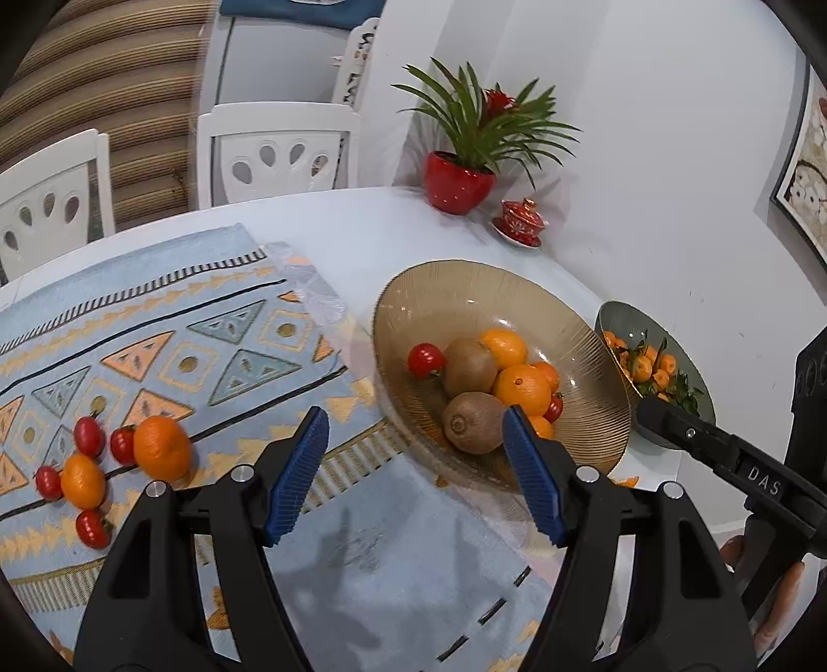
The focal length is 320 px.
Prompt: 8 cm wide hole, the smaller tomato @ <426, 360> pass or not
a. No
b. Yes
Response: b. Yes

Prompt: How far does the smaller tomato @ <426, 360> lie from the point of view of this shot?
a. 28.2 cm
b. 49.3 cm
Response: a. 28.2 cm

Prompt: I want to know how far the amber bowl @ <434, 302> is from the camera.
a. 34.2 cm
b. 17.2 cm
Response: a. 34.2 cm

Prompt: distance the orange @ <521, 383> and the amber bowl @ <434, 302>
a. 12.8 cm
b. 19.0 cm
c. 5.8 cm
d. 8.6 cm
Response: a. 12.8 cm

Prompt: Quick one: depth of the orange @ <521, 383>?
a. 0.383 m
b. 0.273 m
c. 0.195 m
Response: b. 0.273 m

